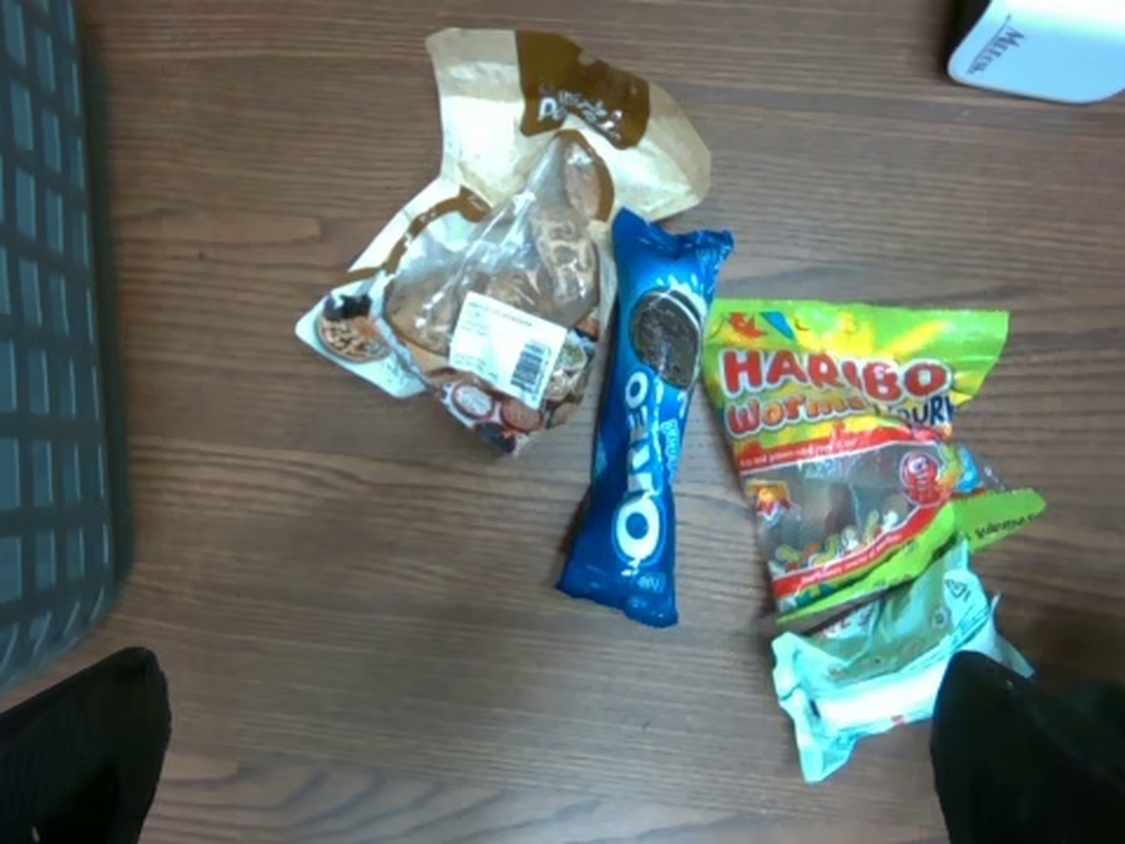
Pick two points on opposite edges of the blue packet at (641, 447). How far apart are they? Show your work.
True size: about 18.2 cm
Endpoints: (616, 608), (674, 235)
Size in the image = sqrt((674 - 616)^2 + (608 - 235)^2) = 377 px
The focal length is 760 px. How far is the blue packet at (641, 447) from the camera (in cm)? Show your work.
Distance from the camera = focal length * true size / size in the image = 760 * 18.2 / 377 = 36.7 cm
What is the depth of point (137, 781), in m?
0.09
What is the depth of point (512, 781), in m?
0.39
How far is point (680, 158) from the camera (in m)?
0.37
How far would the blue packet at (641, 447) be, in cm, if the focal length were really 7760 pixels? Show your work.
Distance from the camera = focal length * true size / size in the image = 7760 * 18.2 / 377 = 374.6 cm
